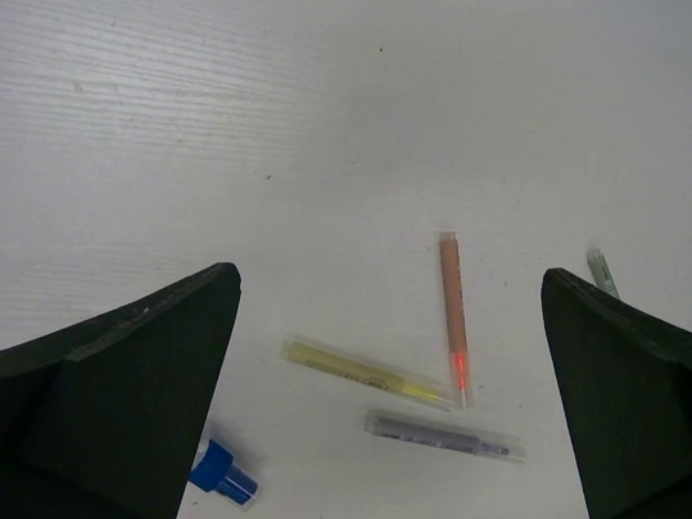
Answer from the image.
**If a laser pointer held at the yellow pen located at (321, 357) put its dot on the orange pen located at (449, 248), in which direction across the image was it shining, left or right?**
right

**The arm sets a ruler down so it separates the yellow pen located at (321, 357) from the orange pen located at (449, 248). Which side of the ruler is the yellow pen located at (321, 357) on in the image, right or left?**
left

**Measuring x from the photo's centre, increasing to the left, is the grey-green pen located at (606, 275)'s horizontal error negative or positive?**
negative

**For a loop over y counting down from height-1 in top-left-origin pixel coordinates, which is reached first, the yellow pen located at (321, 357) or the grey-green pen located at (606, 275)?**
the yellow pen

